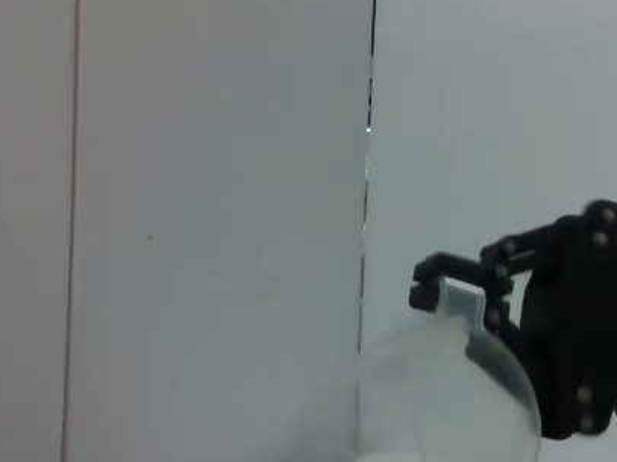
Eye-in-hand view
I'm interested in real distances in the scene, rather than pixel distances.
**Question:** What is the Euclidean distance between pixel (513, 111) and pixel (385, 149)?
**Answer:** About 135 millimeters

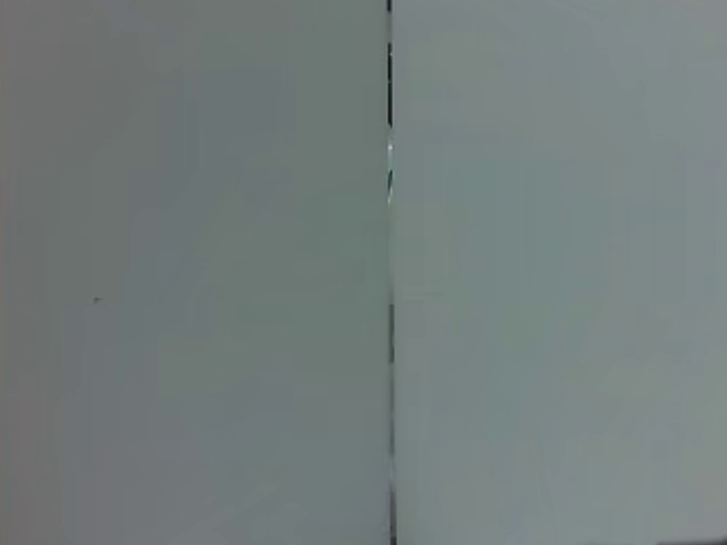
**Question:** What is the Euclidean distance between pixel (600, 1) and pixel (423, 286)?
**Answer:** About 225 millimeters

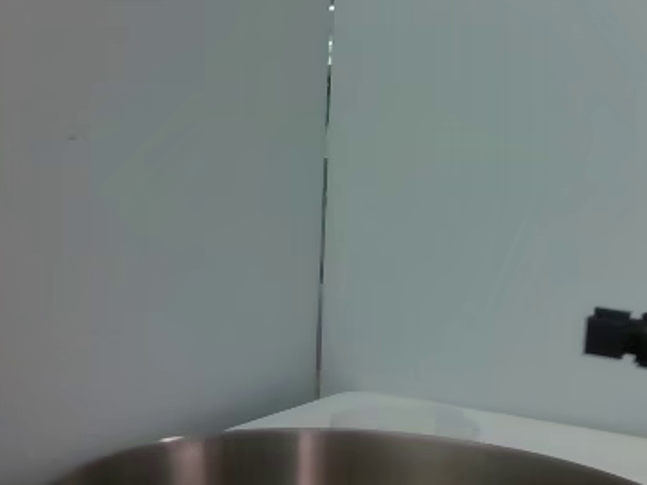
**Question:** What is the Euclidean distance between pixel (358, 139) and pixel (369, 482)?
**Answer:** About 518 millimeters

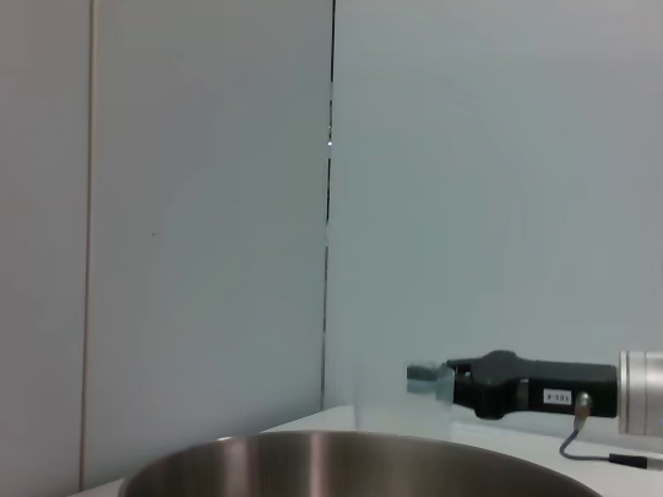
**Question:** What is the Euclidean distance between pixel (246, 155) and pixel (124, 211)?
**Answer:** About 188 millimeters

